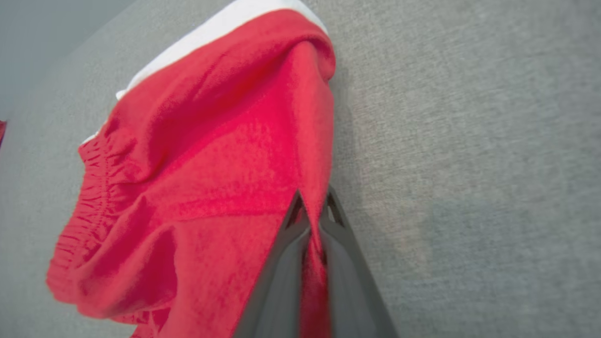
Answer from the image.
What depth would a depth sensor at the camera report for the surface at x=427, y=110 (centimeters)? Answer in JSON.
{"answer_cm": 11.5}
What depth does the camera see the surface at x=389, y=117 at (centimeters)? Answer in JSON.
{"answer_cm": 12.1}
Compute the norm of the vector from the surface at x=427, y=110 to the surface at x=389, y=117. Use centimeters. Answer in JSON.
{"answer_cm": 1.7}
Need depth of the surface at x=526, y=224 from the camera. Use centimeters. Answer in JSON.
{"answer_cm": 9.4}
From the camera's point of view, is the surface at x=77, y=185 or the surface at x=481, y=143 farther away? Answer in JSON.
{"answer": "surface at x=77, y=185"}
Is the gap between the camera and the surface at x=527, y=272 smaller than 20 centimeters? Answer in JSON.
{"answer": true}
